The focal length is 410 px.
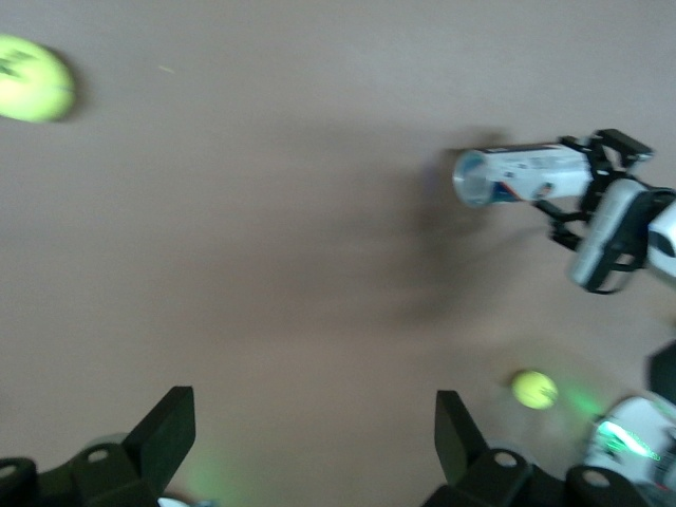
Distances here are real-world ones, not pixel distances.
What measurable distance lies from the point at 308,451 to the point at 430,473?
287 millimetres

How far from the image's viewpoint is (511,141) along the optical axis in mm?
587

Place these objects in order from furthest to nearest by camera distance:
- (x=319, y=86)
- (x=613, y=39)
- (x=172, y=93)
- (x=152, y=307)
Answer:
(x=613, y=39), (x=152, y=307), (x=319, y=86), (x=172, y=93)

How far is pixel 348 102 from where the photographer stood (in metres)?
0.49

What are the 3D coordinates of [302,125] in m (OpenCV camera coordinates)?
(-0.046, -0.157, 0.482)

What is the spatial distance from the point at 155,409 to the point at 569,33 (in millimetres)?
666

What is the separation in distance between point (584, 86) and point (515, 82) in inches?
4.92

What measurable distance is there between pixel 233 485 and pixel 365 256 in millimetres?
430

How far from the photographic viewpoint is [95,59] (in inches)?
15.50

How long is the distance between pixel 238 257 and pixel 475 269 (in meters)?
0.37

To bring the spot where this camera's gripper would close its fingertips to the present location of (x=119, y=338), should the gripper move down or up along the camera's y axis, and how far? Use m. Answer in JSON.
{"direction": "down", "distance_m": 0.037}

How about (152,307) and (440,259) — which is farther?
(440,259)

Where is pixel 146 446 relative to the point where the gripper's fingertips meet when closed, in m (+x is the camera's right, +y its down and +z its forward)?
(-0.045, -0.008, -0.048)

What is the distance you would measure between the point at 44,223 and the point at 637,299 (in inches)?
39.65

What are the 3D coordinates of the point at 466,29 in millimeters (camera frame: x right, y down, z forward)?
(155, -284, 503)

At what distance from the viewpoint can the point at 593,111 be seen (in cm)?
61.6

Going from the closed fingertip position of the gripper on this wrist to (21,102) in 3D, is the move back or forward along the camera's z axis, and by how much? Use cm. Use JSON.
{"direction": "forward", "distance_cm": 18.3}

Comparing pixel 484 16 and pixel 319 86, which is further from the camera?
pixel 484 16

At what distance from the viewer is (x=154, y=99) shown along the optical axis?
0.42 m

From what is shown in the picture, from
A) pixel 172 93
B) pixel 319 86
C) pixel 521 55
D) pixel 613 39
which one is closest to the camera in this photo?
pixel 172 93

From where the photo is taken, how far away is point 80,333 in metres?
0.48

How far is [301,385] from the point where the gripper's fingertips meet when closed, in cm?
48.0

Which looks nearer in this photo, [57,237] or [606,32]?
[57,237]

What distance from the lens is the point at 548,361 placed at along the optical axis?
0.81 metres

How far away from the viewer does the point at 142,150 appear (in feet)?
1.43

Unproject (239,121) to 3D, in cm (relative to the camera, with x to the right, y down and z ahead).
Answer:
(-11.4, -15.3, 45.7)

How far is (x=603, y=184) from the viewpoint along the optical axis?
0.44m
